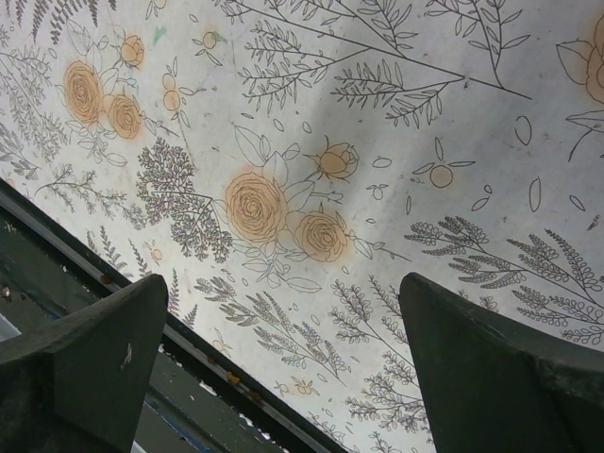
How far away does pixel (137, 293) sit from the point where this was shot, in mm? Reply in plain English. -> In camera coordinates, pixel (137, 293) has a depth of 119 mm.
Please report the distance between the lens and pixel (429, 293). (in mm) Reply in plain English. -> From where the picture was taken, pixel (429, 293) is about 120 mm away.
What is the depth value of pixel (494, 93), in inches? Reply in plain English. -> Relative to the camera, pixel (494, 93) sits at a depth of 6 in.
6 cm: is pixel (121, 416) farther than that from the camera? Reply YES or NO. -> YES
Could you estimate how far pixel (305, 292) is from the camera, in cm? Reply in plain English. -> From the viewpoint of this photo, pixel (305, 292) is 22 cm away.
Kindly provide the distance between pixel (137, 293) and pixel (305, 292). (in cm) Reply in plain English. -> The distance separating pixel (137, 293) and pixel (305, 292) is roughly 12 cm.
